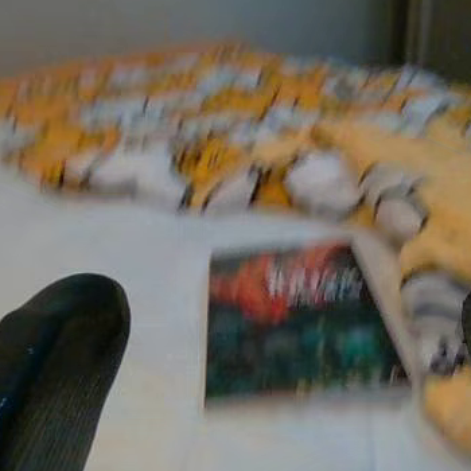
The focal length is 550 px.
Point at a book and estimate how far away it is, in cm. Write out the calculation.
Position in the image: (296, 323)
Edges: (207, 331), (380, 312)
Span in the image = sqrt((380 - 207)^2 + (331 - 312)^2) = 174 px
Actual span: about 13.9 cm
Depth = focal length * actual span / span in the image = 550 * 13.9 / 174 = 43.9 cm
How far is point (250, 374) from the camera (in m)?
0.391
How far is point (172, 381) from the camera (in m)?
0.401
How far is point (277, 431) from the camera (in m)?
0.357
